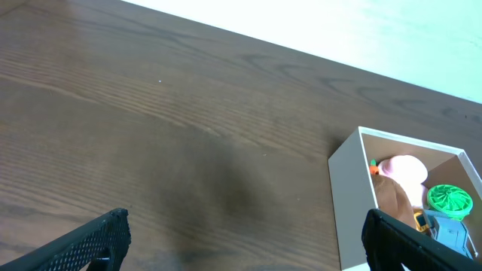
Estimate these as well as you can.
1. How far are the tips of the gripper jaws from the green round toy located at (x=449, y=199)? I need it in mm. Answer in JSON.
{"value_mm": 399}
